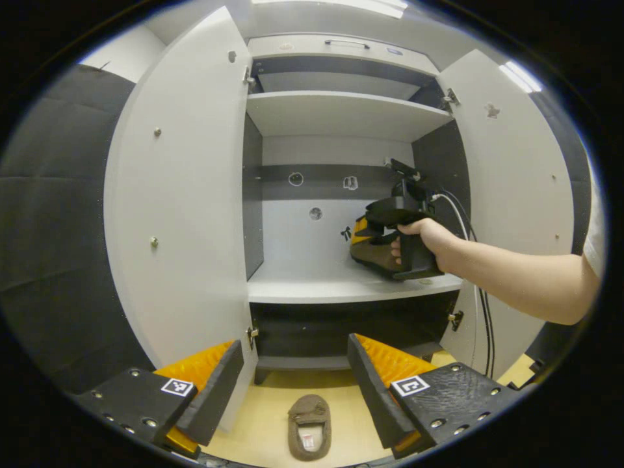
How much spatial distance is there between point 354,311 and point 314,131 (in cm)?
59.6

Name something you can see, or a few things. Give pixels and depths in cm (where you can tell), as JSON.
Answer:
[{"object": "cable", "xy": [488, 329]}, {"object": "shoe", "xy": [368, 252], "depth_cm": 47.3}, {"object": "shelf", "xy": [322, 287], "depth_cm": 37.7}]

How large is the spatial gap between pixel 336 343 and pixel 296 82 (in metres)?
0.773

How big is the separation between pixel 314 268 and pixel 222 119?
414mm

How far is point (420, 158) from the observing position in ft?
1.651

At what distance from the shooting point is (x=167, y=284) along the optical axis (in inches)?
5.43

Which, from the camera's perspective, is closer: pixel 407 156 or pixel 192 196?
pixel 192 196

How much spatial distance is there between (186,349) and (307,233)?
0.437 meters

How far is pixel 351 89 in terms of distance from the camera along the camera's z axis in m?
0.450

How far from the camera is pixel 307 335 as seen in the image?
0.472 meters

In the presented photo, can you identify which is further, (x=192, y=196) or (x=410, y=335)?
(x=410, y=335)

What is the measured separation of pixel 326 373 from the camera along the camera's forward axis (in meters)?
0.439

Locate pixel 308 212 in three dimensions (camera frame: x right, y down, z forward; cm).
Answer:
(-0.9, -6.3, 54.2)

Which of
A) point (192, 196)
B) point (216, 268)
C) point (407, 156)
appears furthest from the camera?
point (407, 156)

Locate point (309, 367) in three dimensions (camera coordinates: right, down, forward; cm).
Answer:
(0.2, 31.3, 34.6)

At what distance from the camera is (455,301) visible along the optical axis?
1.203 feet

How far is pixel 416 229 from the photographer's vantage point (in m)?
0.289

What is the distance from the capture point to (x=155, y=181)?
0.121 meters
